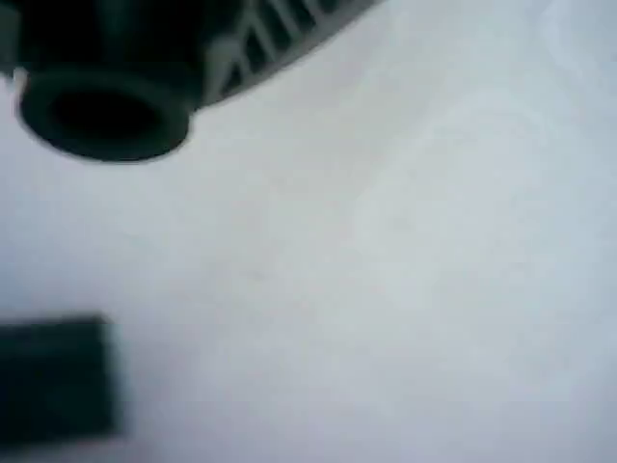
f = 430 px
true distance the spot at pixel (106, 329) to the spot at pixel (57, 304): 2.5 centimeters
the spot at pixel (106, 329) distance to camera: 21.2 centimeters
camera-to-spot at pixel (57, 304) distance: 20.6 centimeters
